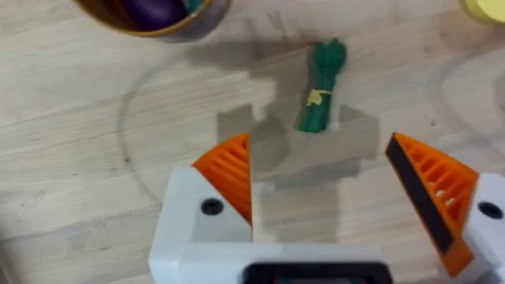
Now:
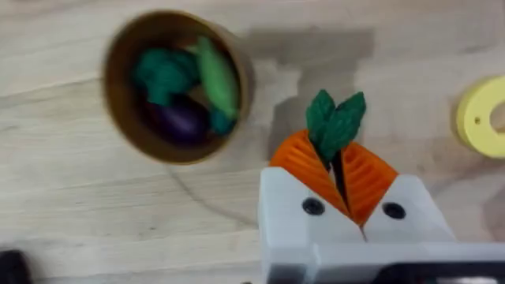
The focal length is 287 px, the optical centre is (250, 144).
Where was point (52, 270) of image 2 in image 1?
[10, 229]
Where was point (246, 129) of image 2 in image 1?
[227, 25]
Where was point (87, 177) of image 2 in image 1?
[41, 108]
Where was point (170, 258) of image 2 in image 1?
[152, 192]
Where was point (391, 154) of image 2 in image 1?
[394, 36]
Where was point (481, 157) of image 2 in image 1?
[493, 28]
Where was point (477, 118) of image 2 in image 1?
out of view
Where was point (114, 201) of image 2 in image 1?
[78, 132]
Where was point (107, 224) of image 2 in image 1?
[72, 161]
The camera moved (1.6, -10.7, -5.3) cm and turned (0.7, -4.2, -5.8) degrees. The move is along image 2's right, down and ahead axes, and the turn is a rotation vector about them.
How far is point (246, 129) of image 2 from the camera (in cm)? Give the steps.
Same point in image 1: (227, 25)
Lens distortion: small
Corrected for the turn = (227, 25) rotated by (-0.7, 4.2, 5.8) degrees = (260, 29)
Parallax in y = 29 - 129 = -100 px
Pixels from centre = 29 - 144 = -115 px
Depth = (focal length · move down - pixels from centre · move ahead) / parallax = (287 · (-10.7) - (-115) · (-5.3)) / (-100) = (-3070.9 - 609.5) / (-100) = -3680.4 / (-100) = 36.8 cm
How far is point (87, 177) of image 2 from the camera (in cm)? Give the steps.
Same point in image 1: (41, 108)
Lens distortion: small
Corrected for the turn = (41, 108) rotated by (-0.7, 4.2, 5.8) degrees = (76, 94)
Parallax in y = 94 - 177 = -83 px
Pixels from centre = 94 - 144 = -50 px
Depth = (focal length · move down - pixels from centre · move ahead) / parallax = (287 · (-10.7) - (-50) · (-5.3)) / (-83) = (-3070.9 - 265) / (-83) = -3335.9 / (-83) = 40.2 cm
